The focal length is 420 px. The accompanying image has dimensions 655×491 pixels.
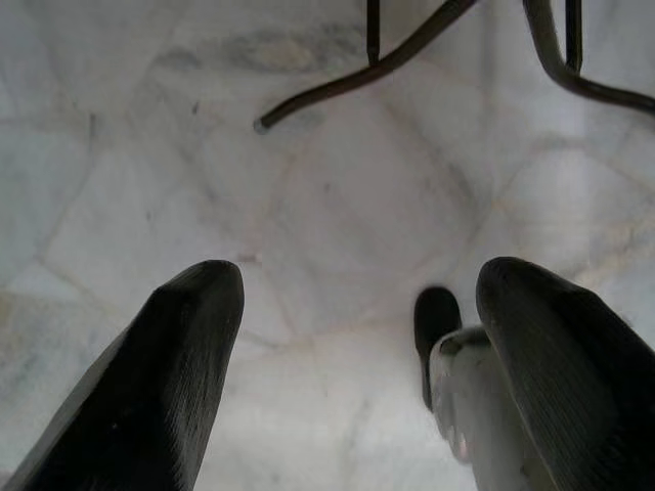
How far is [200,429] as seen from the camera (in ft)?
0.243

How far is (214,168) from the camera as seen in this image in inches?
28.13

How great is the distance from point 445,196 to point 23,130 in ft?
2.729

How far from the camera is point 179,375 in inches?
2.45

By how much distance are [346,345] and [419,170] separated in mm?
305

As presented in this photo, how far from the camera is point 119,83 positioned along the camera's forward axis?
795mm

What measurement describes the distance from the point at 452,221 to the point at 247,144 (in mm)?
365

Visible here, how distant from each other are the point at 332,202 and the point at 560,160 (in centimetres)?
36.3

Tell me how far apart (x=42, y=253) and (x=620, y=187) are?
0.995 meters

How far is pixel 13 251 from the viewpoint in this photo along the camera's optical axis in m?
0.780

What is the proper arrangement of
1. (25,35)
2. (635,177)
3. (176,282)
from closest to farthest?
(176,282), (635,177), (25,35)

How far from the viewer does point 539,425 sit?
0.248 ft

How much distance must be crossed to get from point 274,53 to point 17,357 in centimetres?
71.2

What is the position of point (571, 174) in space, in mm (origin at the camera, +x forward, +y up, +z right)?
(645, 111, 372)

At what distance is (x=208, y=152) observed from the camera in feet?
2.358

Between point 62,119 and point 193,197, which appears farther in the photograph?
point 62,119

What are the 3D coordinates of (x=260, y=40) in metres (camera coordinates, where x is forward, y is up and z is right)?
(0.723, 0.358, -0.125)

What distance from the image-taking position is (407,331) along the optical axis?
2.165ft

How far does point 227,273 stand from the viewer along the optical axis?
0.310 ft

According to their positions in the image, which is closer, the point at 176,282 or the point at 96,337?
the point at 176,282

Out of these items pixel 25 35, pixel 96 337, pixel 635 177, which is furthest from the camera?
pixel 25 35

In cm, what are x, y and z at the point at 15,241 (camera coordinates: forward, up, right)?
(78.4, 0.7, -60.0)

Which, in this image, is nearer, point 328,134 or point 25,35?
point 328,134
